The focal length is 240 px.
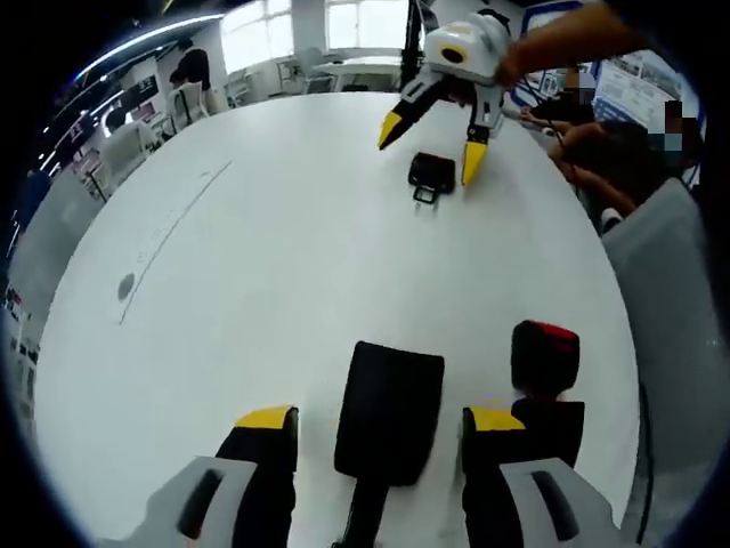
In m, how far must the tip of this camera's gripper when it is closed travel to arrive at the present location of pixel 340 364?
0.045

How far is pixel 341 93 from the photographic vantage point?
510 mm

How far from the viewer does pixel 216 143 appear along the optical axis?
0.362 meters

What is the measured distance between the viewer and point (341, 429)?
4.13 inches

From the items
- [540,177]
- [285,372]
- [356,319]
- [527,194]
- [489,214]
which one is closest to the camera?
[285,372]

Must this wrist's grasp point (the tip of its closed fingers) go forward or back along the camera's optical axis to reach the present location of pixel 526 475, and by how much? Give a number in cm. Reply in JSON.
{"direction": "back", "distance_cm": 6.9}

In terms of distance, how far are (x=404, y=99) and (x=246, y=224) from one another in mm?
223

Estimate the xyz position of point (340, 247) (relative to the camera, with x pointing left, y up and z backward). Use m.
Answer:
(0.030, 0.039, -0.198)

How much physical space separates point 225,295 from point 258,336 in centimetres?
5.3

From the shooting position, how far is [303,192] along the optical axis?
0.239 meters

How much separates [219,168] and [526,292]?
0.445 metres

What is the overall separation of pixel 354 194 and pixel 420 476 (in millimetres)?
250

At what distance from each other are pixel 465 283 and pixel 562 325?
0.099 metres

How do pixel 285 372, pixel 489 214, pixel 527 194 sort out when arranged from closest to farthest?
pixel 285 372
pixel 489 214
pixel 527 194

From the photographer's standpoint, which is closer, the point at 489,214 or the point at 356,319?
the point at 356,319

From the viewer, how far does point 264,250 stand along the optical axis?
0.645ft

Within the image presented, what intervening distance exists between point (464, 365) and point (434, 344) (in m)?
0.026

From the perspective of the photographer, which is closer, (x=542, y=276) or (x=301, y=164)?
(x=542, y=276)

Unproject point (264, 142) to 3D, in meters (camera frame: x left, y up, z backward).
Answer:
(0.196, 0.264, -0.326)

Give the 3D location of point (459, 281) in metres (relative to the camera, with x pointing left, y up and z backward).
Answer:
(-0.065, 0.010, -0.183)

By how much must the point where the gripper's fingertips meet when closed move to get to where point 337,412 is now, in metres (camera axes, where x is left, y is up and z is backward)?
(0.028, -0.014, -0.018)

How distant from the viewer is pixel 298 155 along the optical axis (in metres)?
0.287

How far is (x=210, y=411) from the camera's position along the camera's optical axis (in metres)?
0.125

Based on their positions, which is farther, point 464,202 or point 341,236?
point 464,202

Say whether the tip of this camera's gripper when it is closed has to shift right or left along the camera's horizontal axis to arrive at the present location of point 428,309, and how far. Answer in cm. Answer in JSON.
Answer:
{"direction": "right", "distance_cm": 3.3}

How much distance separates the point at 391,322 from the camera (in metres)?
0.165

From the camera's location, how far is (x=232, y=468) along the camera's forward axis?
5.3cm
